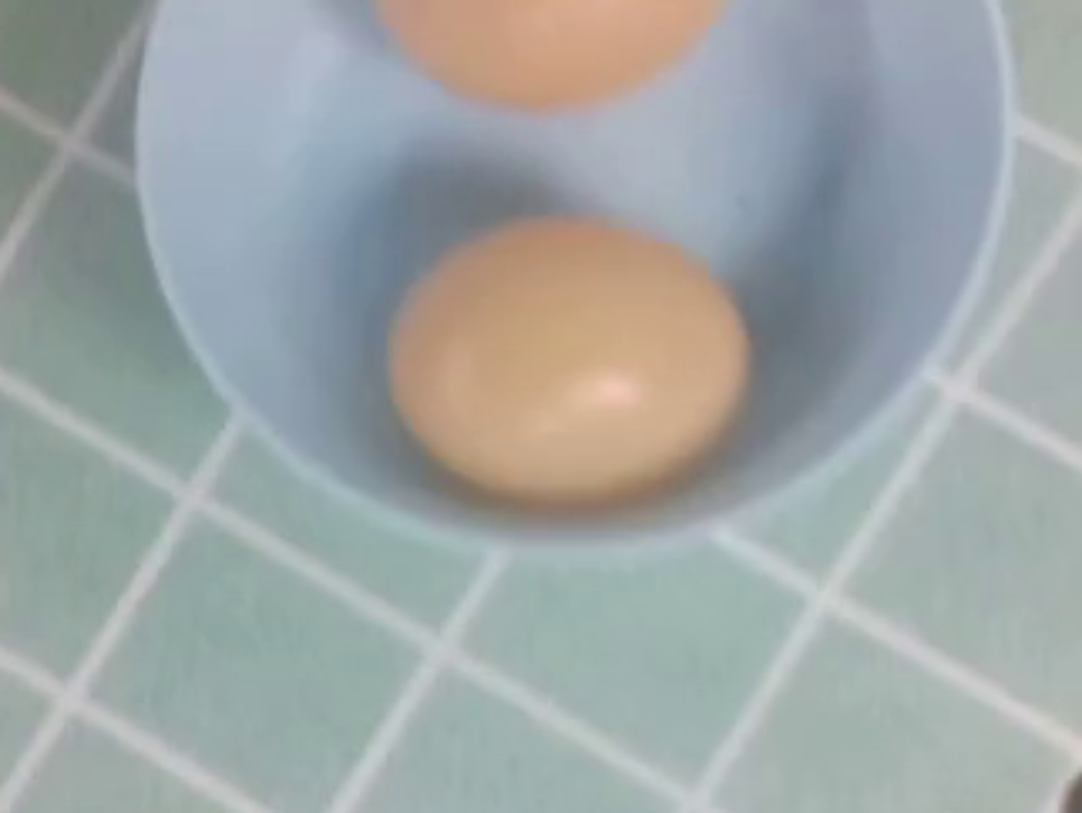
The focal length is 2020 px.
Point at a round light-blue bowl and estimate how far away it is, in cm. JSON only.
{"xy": [824, 149], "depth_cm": 32.0}
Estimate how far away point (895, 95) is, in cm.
30.5
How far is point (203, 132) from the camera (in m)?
0.30
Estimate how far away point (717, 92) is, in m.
0.32
